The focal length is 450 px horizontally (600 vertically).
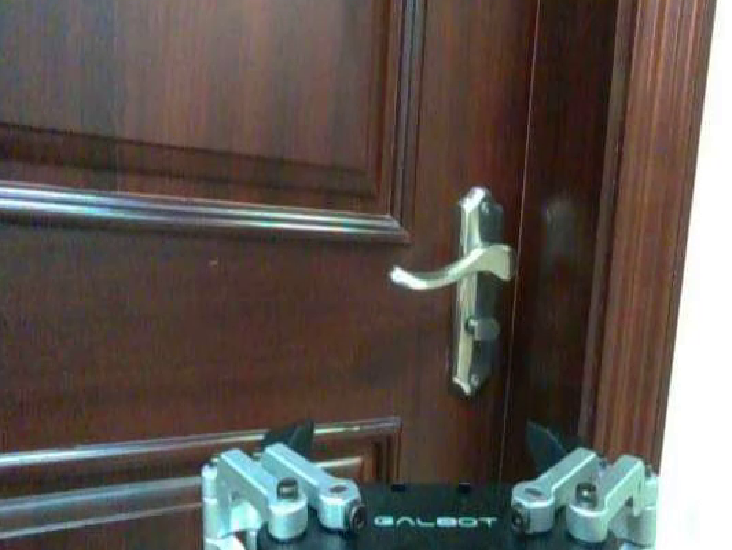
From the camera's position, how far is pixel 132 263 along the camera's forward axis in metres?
0.337

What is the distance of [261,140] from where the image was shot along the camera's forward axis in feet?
1.171

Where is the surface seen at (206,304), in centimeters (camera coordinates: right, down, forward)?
(-12.2, 1.7, 35.5)

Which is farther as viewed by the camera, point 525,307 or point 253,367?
point 525,307

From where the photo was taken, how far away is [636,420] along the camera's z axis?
0.343m

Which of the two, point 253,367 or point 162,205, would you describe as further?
point 253,367

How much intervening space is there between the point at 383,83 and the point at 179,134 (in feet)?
0.538

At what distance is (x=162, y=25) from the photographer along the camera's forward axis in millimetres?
329

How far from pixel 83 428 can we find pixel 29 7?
0.709 feet

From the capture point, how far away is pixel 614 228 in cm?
33.4

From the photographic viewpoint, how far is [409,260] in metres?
0.400

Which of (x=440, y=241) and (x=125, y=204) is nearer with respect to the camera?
(x=125, y=204)

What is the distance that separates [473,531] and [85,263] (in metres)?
0.313

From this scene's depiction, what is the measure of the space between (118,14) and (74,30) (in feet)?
0.093

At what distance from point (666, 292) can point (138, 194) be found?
1.336 ft

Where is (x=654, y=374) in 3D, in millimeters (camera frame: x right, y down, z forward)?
(233, 60, 341)

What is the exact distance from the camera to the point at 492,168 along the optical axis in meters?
0.413

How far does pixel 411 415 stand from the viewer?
1.362ft

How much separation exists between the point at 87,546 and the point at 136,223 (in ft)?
0.613

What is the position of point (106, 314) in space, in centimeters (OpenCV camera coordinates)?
(-18.6, 2.1, 33.5)

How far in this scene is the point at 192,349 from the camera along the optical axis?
13.99 inches
